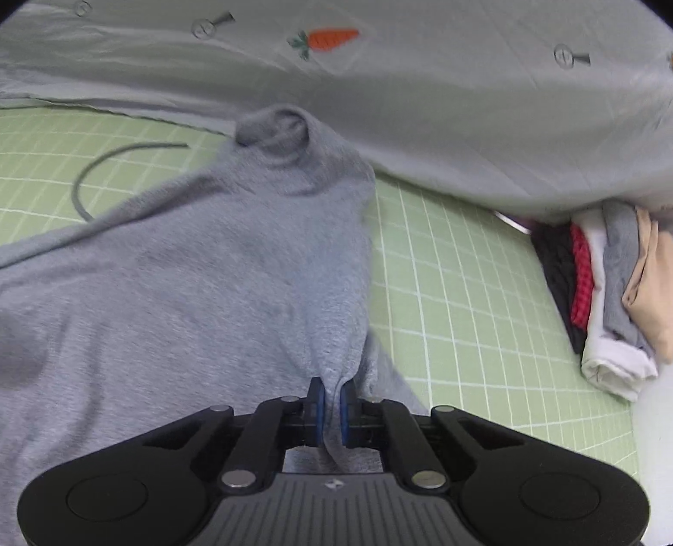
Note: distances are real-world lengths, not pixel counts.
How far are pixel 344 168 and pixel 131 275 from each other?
22.2cm

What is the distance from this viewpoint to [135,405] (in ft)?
0.495

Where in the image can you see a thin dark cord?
[95, 163]

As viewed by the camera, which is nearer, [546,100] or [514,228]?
[546,100]

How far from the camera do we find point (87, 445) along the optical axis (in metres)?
0.124

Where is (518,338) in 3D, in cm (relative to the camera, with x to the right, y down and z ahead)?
(22.8, 7.7, 35.0)

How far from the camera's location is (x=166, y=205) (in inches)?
9.19

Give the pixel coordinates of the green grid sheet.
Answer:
[442,276]

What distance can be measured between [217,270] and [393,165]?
27.8 centimetres

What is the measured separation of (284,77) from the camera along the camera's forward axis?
0.320m

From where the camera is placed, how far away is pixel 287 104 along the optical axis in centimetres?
35.1

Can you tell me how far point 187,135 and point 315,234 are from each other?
8.77 inches

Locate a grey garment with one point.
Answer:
[183, 276]

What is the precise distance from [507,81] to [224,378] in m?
0.406

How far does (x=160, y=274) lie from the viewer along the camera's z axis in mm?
206

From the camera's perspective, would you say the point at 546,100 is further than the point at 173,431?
Yes

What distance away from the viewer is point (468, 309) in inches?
13.38

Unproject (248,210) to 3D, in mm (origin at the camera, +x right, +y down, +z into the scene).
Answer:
(-73, -53, 259)

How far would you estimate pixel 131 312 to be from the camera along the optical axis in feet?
0.597

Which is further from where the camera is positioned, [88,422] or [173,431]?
[88,422]
